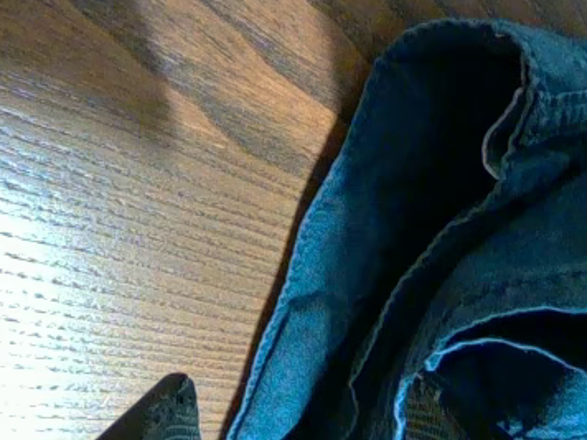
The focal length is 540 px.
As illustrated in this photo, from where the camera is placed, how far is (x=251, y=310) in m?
0.16

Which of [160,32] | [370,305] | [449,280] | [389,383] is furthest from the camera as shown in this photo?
[370,305]

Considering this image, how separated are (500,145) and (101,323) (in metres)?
0.11

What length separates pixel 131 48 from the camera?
0.11 m

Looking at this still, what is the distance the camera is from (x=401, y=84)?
139 mm

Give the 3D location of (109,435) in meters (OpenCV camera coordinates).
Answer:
(-0.024, 0.028, 0.071)

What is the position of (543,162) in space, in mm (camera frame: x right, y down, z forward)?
(61, -14, 129)

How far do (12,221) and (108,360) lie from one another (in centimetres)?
4.9

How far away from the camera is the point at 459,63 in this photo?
0.14 meters

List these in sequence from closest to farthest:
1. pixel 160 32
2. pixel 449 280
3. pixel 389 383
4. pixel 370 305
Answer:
1. pixel 160 32
2. pixel 449 280
3. pixel 389 383
4. pixel 370 305

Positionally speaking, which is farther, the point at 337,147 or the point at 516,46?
the point at 337,147

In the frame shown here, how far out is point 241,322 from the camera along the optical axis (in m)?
0.16

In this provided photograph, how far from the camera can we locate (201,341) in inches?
6.15

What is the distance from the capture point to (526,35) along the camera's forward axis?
0.385 ft

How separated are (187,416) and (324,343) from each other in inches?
3.28

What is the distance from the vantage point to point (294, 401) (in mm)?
177

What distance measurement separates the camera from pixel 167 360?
15.3cm

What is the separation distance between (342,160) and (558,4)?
0.09 metres

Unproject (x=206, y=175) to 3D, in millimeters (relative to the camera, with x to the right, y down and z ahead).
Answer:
(-21, -11, 129)

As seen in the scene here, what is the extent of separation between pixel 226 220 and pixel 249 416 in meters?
0.07

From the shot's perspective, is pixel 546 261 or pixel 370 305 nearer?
pixel 546 261

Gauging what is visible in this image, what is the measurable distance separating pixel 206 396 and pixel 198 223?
6.5cm

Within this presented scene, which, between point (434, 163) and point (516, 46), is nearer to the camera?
point (516, 46)
